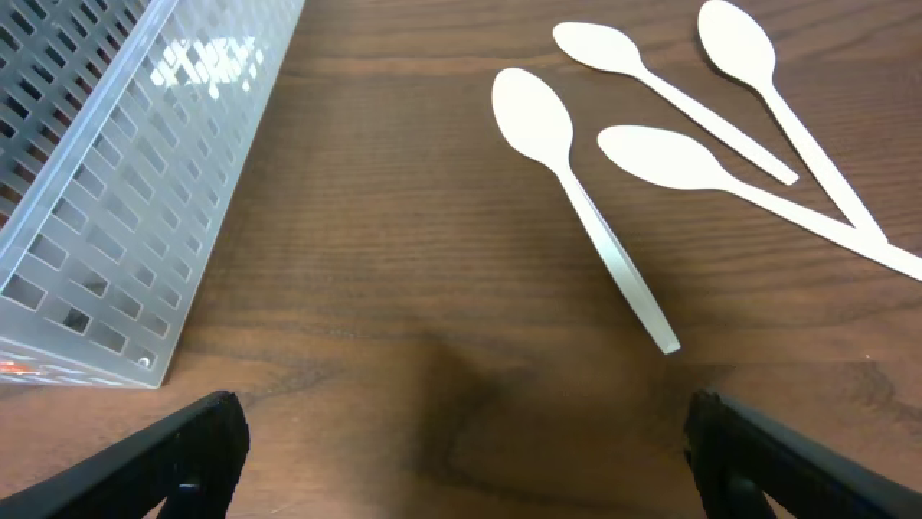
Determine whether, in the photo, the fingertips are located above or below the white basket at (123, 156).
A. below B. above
A
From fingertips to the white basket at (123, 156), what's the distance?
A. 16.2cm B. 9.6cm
A
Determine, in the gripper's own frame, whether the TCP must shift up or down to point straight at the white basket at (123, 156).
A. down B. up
B
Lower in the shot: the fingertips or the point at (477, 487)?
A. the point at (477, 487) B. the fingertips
A
